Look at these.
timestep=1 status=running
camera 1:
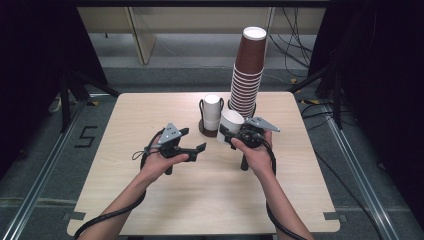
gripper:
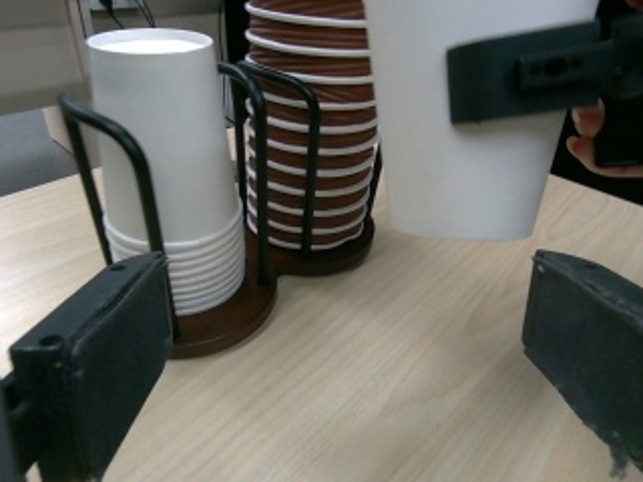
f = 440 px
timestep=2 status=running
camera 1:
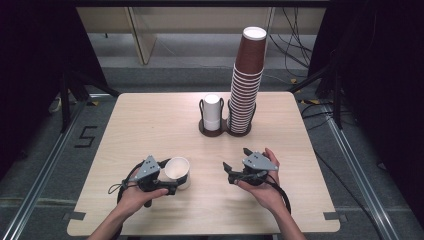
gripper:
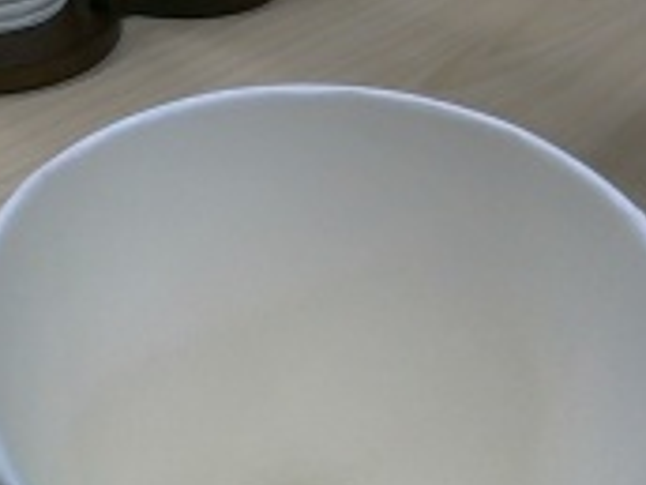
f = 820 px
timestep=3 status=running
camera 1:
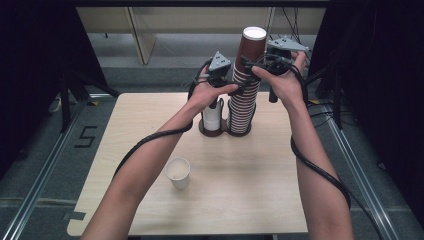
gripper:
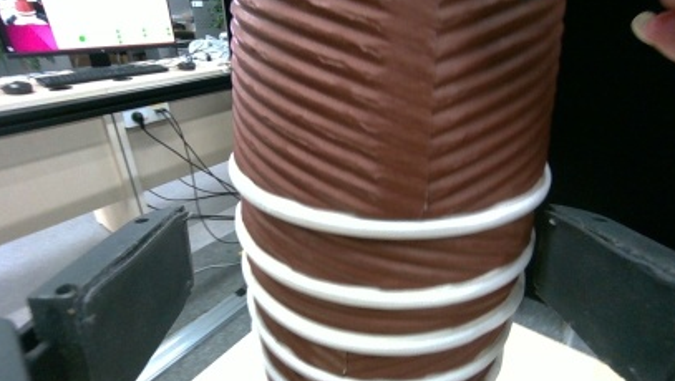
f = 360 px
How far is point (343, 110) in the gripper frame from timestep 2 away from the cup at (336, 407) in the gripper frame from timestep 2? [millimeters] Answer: Estimated: 51 mm.
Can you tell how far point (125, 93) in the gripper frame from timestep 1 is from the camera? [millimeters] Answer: About 179 mm from the camera.
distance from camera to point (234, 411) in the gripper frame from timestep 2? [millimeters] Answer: Around 126 mm.
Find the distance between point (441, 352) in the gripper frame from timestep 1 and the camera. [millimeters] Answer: That's 252 mm.
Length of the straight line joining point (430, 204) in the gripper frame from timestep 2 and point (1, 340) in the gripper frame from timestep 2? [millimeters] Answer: Around 51 mm.
